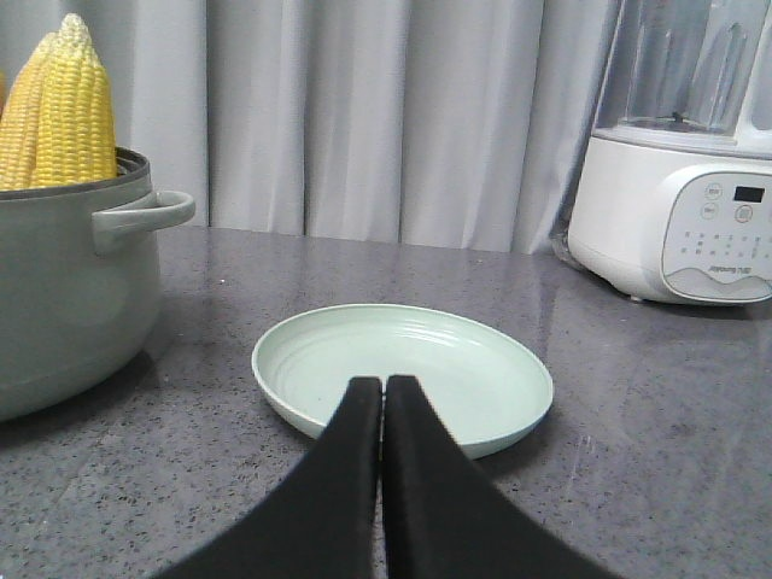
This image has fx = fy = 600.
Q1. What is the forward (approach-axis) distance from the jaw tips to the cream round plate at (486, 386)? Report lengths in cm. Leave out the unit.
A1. 25.6

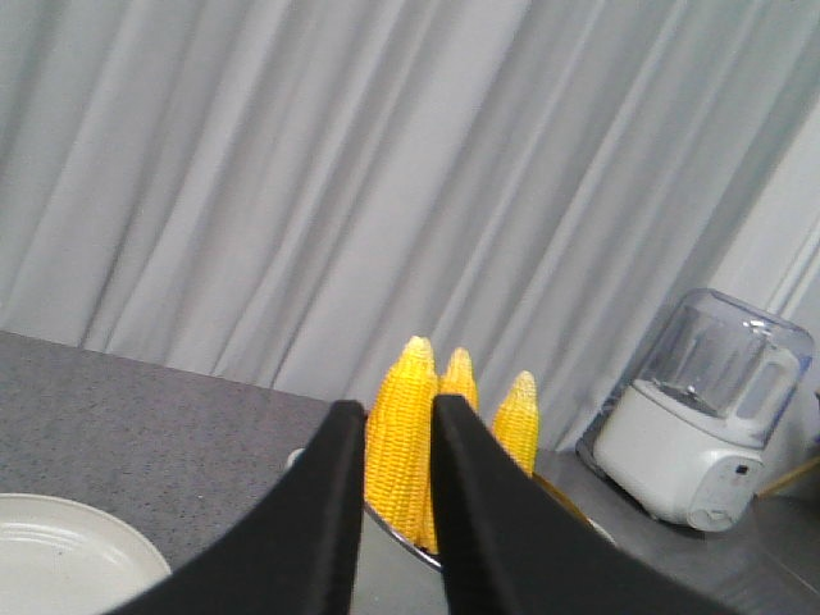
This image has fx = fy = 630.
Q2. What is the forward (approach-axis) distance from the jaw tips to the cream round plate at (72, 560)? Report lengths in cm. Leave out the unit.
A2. 25.0

